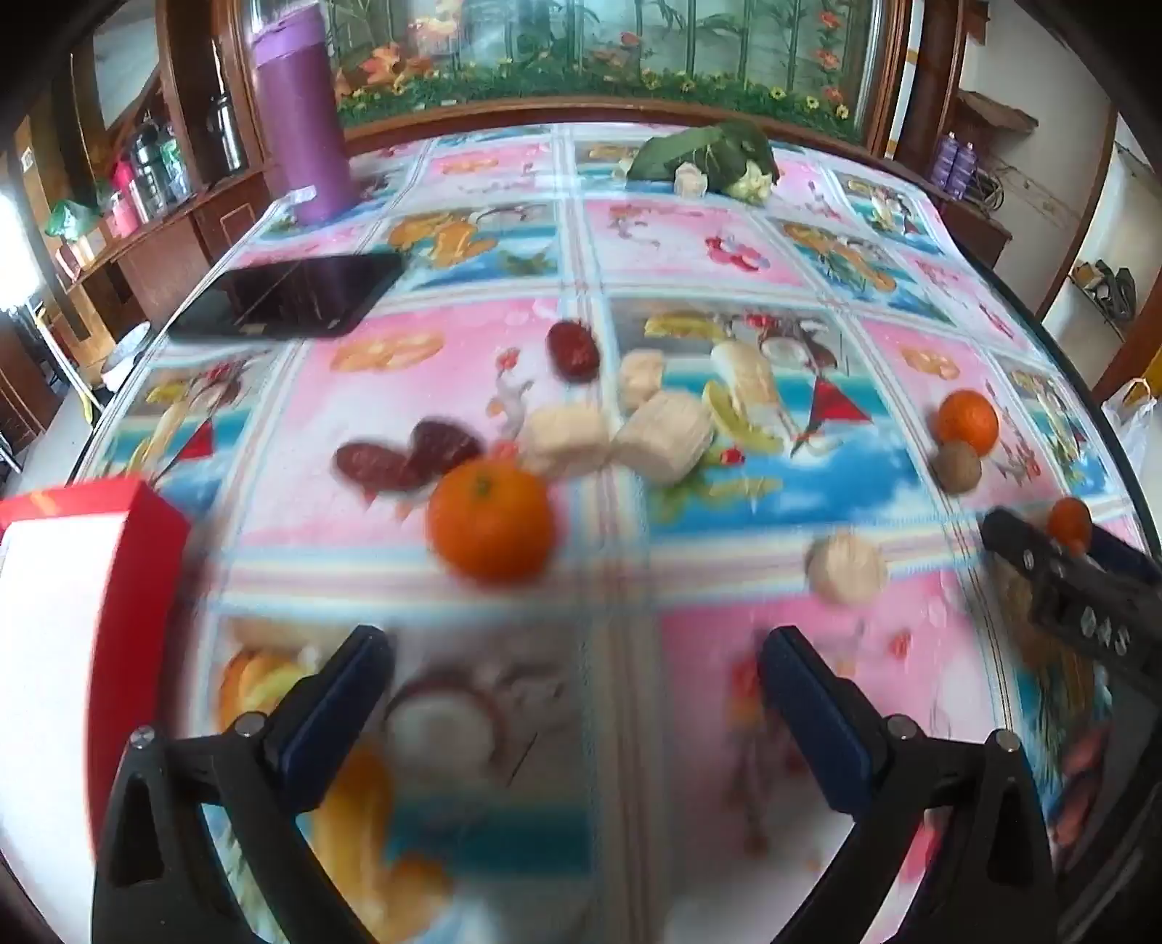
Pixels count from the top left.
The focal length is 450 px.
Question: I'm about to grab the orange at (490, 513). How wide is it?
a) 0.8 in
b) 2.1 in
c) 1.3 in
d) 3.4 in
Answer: c

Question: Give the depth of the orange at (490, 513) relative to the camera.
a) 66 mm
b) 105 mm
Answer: b

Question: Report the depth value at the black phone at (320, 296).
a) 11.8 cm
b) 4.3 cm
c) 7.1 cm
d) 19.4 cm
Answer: d

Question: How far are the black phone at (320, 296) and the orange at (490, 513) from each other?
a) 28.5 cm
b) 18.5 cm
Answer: b

